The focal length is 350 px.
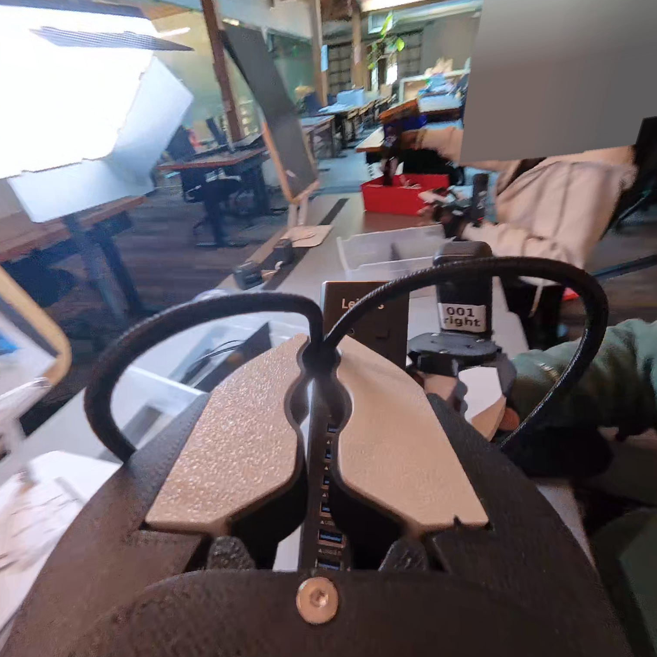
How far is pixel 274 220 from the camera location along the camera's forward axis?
415.9cm

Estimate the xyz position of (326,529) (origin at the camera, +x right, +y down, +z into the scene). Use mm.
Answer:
(-1, 98, 160)

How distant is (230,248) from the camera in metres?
3.492

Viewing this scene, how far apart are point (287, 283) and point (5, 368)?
0.701 m

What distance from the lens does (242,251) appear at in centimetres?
342.5

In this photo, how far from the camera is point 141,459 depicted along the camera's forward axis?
0.073 metres

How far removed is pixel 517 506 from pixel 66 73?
2.166 feet

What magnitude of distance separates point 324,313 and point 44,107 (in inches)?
22.43

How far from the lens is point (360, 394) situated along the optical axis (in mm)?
94

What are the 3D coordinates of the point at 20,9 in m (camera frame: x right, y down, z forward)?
(-0.316, -0.324, 0.384)

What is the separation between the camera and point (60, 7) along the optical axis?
1.358 ft

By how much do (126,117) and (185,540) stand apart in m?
0.746

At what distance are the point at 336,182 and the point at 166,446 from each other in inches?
211.38

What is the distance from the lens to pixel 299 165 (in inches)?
47.61

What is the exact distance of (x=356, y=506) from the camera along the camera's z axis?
6.6 centimetres

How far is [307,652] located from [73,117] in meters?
0.723

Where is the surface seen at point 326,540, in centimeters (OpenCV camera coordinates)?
(-0.1, 10.2, 15.9)

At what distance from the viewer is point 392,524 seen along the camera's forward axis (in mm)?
62
